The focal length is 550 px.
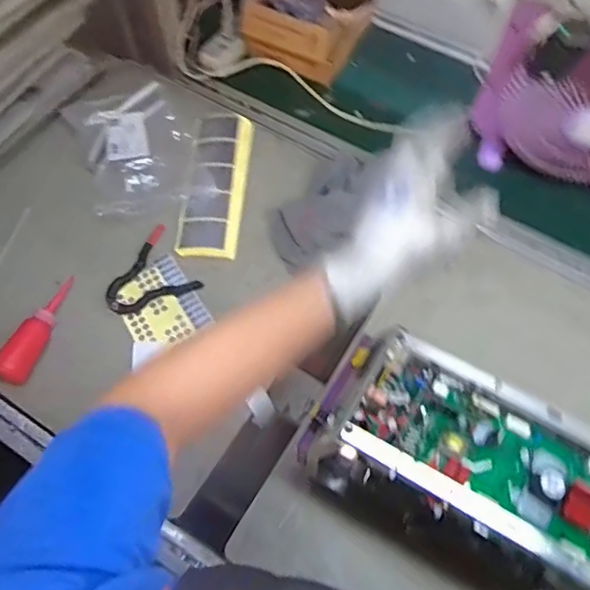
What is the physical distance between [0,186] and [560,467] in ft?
2.962

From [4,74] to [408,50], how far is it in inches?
27.43

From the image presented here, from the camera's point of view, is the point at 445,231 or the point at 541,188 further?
the point at 541,188

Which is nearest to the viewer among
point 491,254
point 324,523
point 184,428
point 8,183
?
point 184,428

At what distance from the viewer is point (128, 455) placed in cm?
35.7

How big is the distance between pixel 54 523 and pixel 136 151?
703mm

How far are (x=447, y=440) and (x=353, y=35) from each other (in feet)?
2.448

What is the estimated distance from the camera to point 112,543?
0.300 metres

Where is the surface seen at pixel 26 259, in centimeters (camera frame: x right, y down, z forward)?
(-40.7, -5.4, 83.5)

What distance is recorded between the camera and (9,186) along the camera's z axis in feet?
2.964

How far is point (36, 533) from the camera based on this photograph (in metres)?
0.283

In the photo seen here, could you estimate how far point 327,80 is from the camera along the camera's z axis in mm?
1001

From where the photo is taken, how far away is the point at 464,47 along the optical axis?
1.062 metres

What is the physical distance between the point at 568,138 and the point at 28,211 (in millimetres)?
822

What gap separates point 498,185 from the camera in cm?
91.8

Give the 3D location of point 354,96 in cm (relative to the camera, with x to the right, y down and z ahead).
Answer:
(10.6, -35.2, 97.9)

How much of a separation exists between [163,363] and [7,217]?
61.3 cm

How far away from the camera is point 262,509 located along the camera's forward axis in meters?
0.694

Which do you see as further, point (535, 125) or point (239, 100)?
point (239, 100)

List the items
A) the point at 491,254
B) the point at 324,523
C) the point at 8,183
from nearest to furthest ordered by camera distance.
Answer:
the point at 324,523
the point at 491,254
the point at 8,183

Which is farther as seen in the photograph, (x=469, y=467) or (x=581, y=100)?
(x=581, y=100)

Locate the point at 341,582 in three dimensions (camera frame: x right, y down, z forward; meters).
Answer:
(0.058, 0.358, 0.684)

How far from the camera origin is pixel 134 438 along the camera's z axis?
1.220 ft
